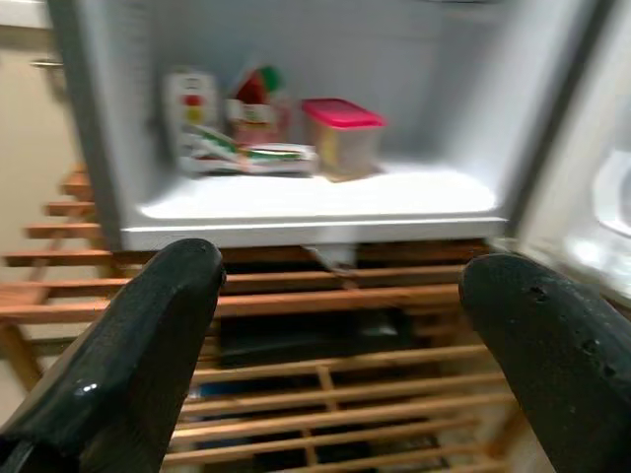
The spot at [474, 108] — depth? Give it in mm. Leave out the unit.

437

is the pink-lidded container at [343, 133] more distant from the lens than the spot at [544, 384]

Yes

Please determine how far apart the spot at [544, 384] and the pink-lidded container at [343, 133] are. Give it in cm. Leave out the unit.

35.5

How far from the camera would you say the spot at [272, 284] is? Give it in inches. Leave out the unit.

13.9

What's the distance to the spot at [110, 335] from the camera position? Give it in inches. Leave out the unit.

2.4

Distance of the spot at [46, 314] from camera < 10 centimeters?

No

